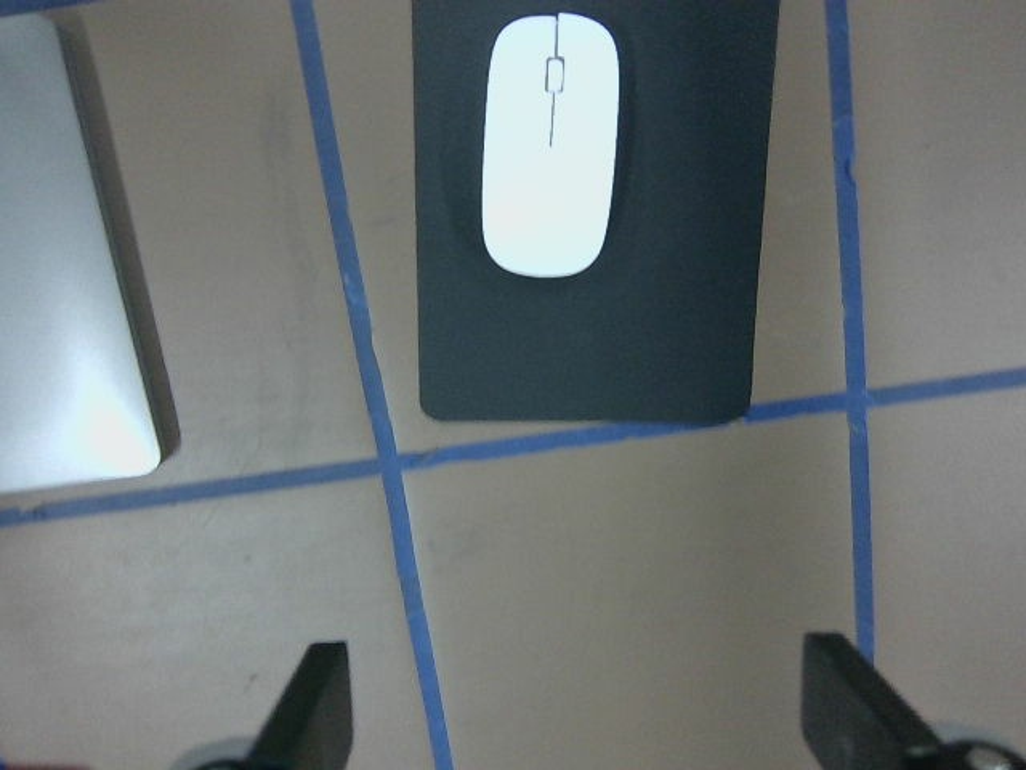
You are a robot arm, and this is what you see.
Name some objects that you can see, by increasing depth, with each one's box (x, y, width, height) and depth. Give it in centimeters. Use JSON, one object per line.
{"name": "white computer mouse", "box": [481, 13, 138, 265], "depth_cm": 33.6}
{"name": "silver laptop", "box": [0, 14, 160, 480], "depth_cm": 36.5}
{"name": "black mouse pad", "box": [414, 0, 365, 424], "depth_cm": 36.7}

